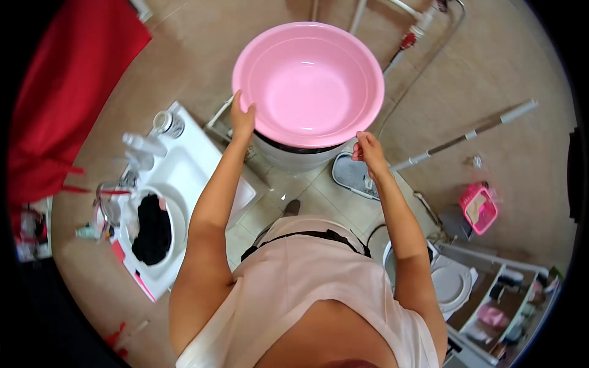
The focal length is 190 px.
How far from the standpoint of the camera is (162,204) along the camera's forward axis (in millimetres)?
567

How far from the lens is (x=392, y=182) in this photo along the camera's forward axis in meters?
0.40

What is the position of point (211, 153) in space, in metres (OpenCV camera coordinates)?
(-0.302, -0.073, 0.629)

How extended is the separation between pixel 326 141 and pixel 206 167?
450 millimetres

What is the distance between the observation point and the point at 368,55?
49.0 centimetres

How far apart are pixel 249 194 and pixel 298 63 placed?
1.563 feet

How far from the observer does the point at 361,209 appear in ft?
4.49

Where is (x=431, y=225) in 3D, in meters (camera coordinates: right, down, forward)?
(1.294, 0.488, 1.398)

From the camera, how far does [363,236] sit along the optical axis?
1402 mm

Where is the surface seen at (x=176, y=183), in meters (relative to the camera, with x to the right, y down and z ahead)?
(-0.533, 0.040, 0.725)

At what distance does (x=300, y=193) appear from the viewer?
4.581 ft

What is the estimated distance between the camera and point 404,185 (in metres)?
1.48

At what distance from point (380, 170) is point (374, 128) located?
0.95 m

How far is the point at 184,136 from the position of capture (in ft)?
2.06

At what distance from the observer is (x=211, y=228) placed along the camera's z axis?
0.33 metres

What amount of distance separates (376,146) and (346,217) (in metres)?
1.07
